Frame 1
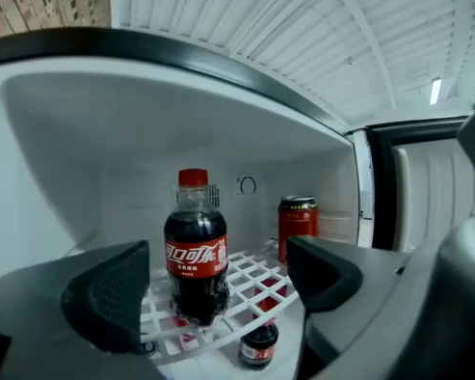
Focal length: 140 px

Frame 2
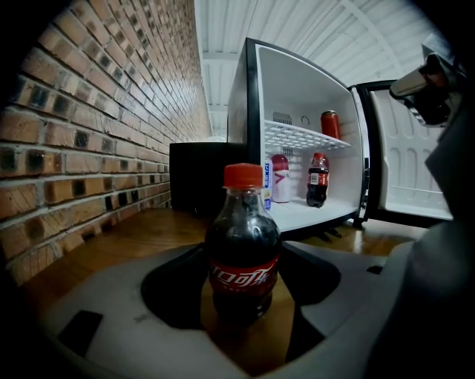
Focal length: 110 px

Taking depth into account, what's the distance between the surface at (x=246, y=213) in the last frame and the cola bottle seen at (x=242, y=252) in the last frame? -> 2.8 cm
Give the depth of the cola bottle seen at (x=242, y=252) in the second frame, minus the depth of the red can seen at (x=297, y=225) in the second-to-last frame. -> -14.5 cm
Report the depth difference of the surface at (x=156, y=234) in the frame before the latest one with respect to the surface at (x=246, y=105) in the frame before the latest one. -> 14.1 cm
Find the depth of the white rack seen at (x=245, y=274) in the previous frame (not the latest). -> 21.8 cm
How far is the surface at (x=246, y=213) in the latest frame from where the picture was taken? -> 8.2 cm
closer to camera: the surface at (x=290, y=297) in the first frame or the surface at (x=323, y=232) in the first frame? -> the surface at (x=290, y=297) in the first frame
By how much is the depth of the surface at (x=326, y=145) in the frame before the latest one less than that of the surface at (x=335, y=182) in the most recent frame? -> 15.8 cm
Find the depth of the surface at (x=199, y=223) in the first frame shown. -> 11.6 cm
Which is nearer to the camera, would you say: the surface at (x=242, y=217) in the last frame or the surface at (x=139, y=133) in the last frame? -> the surface at (x=242, y=217) in the last frame
